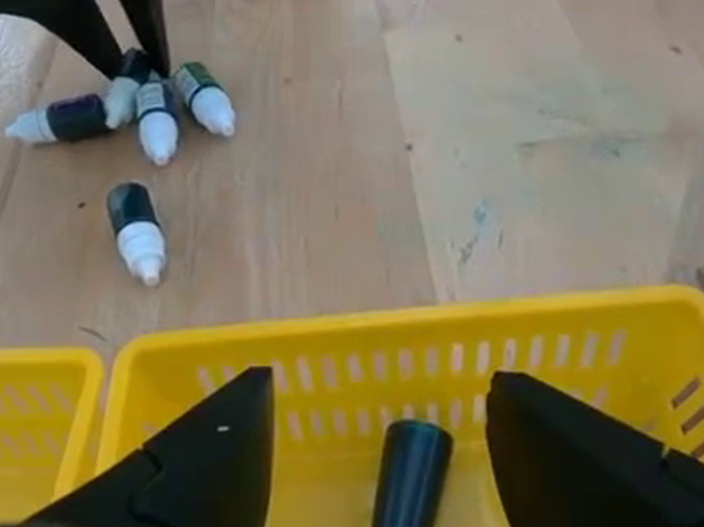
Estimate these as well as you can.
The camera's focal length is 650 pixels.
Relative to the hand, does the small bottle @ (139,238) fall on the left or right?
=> Left
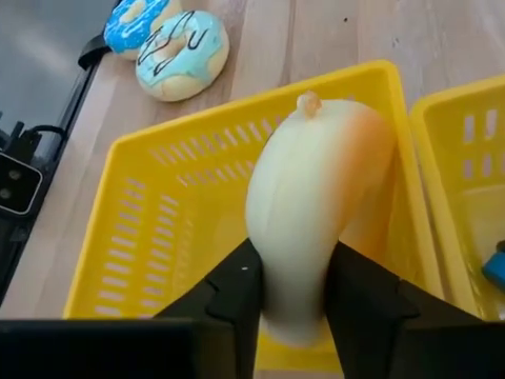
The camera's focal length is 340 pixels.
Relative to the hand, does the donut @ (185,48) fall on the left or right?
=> Left
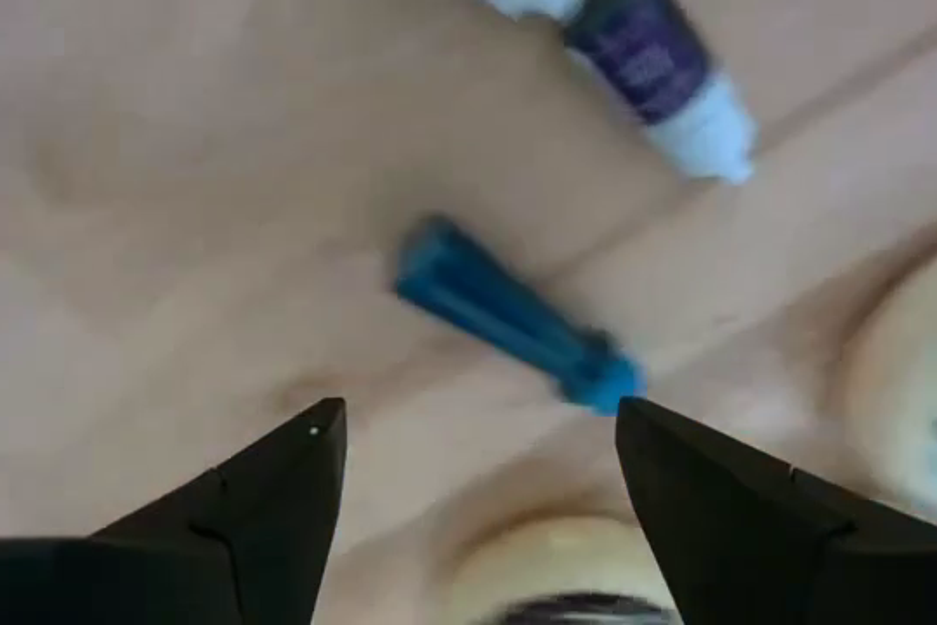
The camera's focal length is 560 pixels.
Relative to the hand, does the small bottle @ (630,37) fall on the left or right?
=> Right
